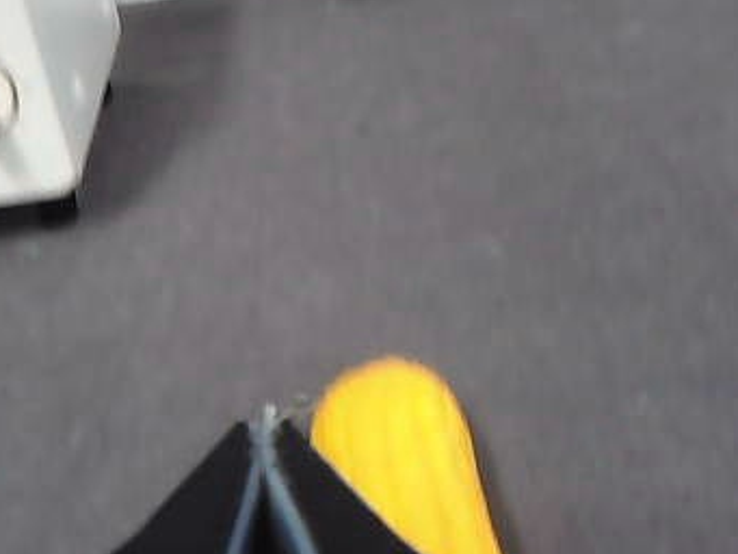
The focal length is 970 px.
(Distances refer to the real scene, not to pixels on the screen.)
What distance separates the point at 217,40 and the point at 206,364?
340mm

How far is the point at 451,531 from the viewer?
0.230m

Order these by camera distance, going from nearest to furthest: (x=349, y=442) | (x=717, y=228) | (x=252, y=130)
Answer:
(x=349, y=442)
(x=717, y=228)
(x=252, y=130)

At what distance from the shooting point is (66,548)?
285 mm

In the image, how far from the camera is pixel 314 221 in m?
0.430

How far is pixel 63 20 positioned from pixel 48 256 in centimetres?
10.7

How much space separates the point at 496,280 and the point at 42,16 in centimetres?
21.4

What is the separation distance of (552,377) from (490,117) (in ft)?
0.665

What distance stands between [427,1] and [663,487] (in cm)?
44.4

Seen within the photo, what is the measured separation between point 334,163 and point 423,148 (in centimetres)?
4.4

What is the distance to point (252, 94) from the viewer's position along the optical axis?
0.555 metres

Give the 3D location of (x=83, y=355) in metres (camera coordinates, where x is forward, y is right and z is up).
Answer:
(0.361, -0.108, -0.030)

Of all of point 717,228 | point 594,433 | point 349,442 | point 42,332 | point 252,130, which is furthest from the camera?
point 252,130

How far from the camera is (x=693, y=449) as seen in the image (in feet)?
0.996

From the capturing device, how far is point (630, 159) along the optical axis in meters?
0.454

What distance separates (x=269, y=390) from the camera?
1.107ft

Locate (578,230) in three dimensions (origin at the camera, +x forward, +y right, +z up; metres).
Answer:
(0.408, 0.085, 0.019)

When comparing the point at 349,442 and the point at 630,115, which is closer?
the point at 349,442

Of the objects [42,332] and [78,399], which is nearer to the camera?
[78,399]

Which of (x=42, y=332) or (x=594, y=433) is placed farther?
(x=42, y=332)

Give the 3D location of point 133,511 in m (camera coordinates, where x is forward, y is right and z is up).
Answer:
(0.295, -0.072, -0.072)

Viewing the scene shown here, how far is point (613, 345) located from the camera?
0.346m

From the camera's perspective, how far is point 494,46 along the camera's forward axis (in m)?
0.582
